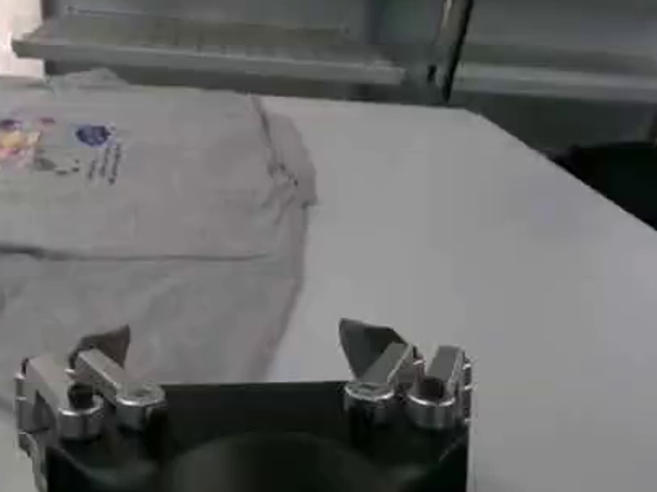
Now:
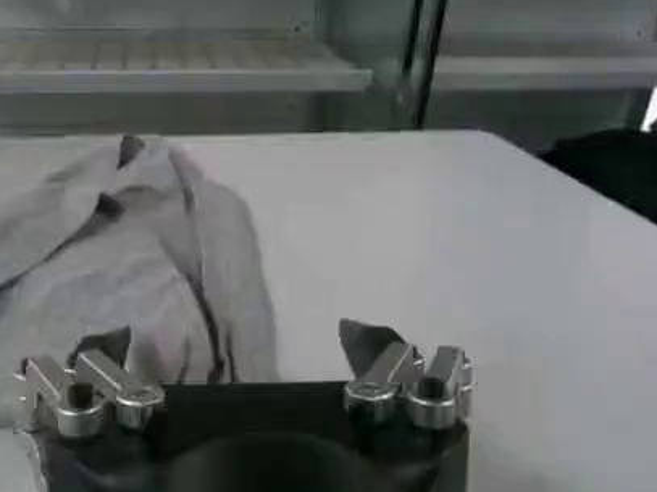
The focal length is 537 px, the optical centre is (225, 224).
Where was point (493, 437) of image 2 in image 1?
[410, 225]
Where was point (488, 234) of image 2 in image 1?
[445, 159]
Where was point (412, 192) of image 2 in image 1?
[404, 136]
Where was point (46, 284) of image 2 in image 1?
[181, 153]
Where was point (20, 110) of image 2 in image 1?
hidden
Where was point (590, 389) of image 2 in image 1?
[469, 217]
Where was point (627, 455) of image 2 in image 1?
[474, 237]
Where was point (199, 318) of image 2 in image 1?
[266, 173]
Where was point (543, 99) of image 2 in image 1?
[565, 109]
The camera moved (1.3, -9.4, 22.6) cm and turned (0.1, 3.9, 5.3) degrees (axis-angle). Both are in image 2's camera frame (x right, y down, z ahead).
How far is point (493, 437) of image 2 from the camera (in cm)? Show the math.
Match in image 1: (410, 225)
Lens distortion: small
Without the rotation = (410, 225) rotated by (-0.1, -3.9, -5.3) degrees = (369, 211)
Disparity in y = 211 - 437 = -226 px
Pixels from centre = 211 - 224 = -13 px
Depth = (focal length * move down - pixels from centre * move ahead) / disparity = (537 * (-9.4) - (-13) * 22.6) / (-226) = (-5047.8 - (-293.8)) / (-226) = -4754 / (-226) = 21.0 cm
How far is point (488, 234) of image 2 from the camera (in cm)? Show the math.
Match in image 1: (445, 159)
Lens distortion: small
Without the rotation = (445, 159) rotated by (-0.1, -3.9, -5.3) degrees = (397, 144)
Disparity in x = 397 - 488 = -91 px
Pixels from centre = 397 - 225 = 172 px
Depth = (focal length * move right - pixels from centre * move ahead) / disparity = (537 * 1.3 - 172 * 22.6) / (-91) = (698.1 - 3887.2) / (-91) = -3189.1 / (-91) = 35.0 cm
